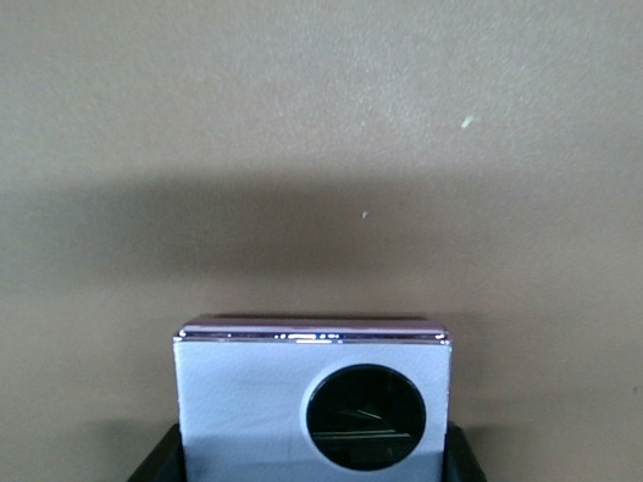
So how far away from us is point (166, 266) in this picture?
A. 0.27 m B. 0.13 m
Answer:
B. 0.13 m
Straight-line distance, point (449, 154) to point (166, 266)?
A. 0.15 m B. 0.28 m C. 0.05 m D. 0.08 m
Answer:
D. 0.08 m
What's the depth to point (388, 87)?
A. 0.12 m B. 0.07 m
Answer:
A. 0.12 m
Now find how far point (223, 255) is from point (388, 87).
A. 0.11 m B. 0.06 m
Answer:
B. 0.06 m
